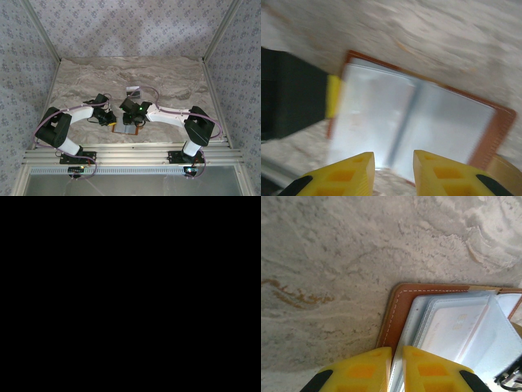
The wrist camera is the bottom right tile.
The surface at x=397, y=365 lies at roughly 99 mm from the camera.
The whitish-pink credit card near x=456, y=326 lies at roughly 110 mm from the camera.
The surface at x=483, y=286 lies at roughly 117 mm from the camera.
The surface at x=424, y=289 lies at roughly 83 mm from the camera.
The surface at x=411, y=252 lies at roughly 70 mm from the camera.
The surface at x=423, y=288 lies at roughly 82 mm from the camera.
